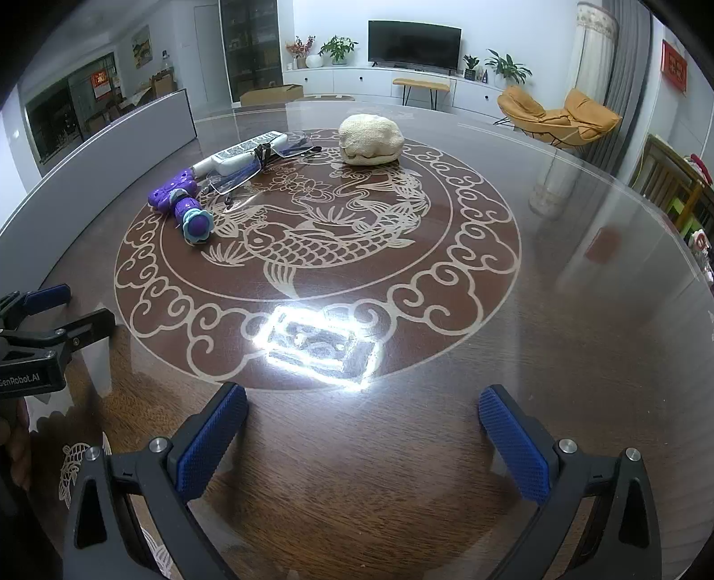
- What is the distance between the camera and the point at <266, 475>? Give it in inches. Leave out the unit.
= 3.4
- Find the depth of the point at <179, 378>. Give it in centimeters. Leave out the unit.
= 11.2
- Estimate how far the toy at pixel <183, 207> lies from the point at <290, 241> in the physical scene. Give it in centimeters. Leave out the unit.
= 9.6
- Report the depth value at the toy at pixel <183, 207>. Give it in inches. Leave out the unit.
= 6.9
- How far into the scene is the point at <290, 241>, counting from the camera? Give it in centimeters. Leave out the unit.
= 17.1
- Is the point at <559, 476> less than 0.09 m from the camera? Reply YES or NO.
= YES
